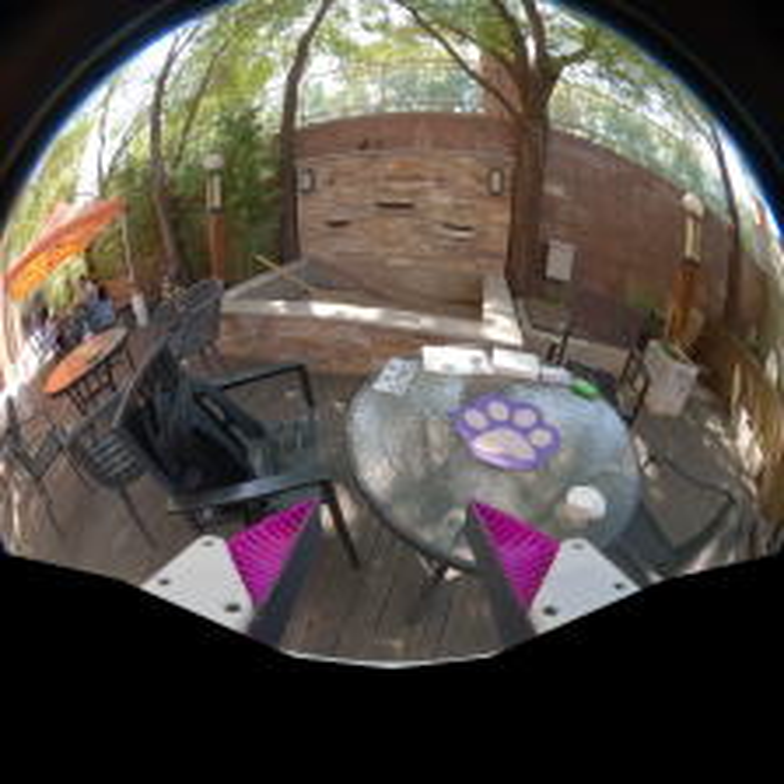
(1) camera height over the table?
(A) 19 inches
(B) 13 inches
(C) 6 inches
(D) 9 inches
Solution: (A)
